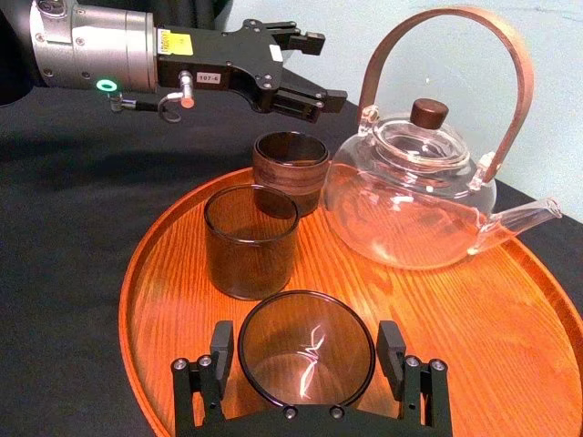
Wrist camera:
For this image, determine the depth of the spot at 248,122. Roughly is fine. Reply in plain English. Roughly 518 mm from the viewpoint.
How far are the spot at 356,45 and the spot at 567,382 from each other? Roughly is fine. Reply in plain English. Somewhere around 542 mm.
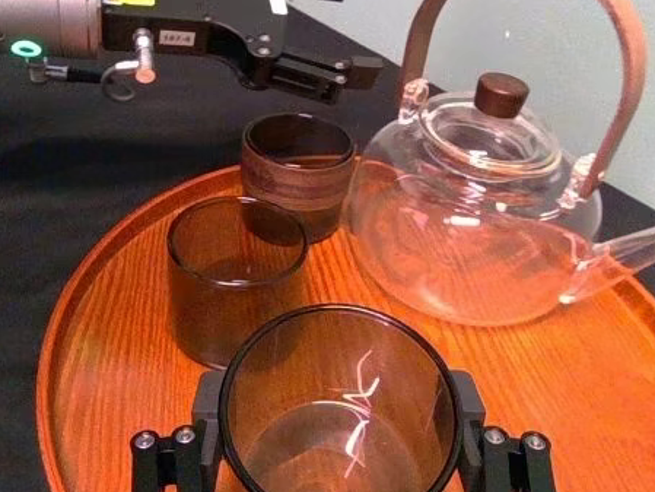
For this image, determine the depth of the spot at 213,467. Roughly is fine. Reply in plain English. Roughly 154 mm from the viewpoint.
How far are the spot at 334,111 and the spot at 95,469 from each other? Roughly is fine. Reply in plain English. Somewhere around 381 mm.
